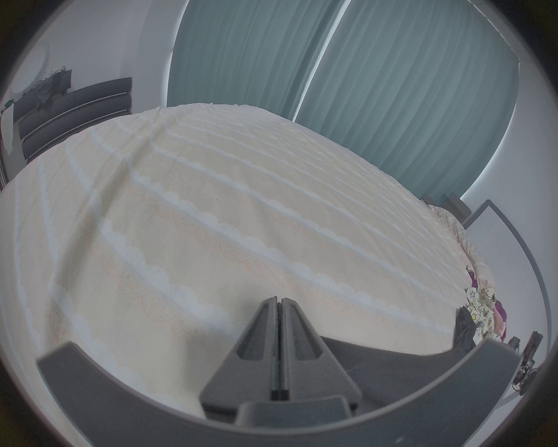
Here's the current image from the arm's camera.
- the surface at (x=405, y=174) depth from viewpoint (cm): 106
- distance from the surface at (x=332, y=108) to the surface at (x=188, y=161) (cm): 123
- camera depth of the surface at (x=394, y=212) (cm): 39
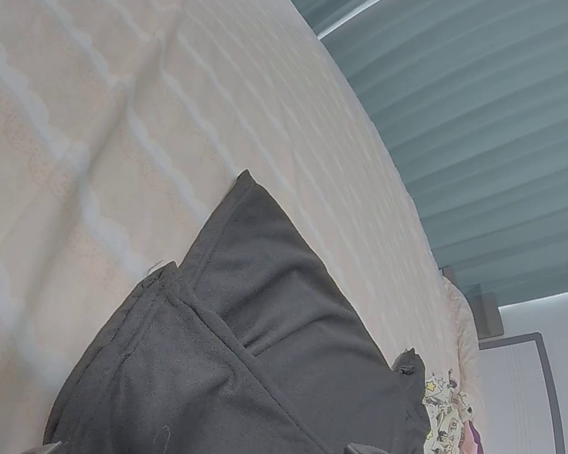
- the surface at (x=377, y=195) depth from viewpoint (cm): 78
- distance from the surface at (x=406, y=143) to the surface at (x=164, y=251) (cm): 162
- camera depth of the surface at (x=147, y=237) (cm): 18
